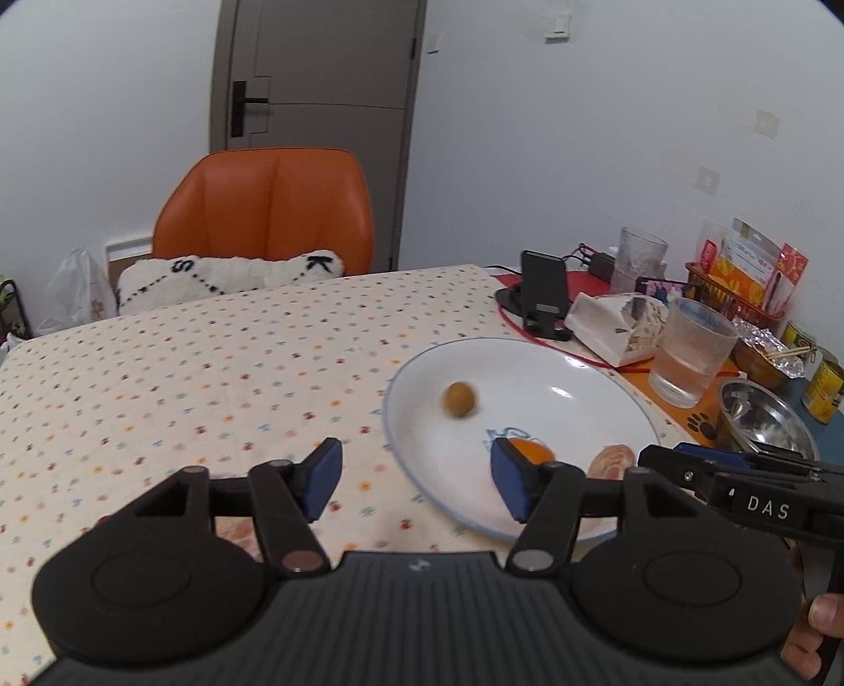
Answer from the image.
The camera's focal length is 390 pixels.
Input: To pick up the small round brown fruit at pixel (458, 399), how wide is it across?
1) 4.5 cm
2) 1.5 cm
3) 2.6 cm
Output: 3
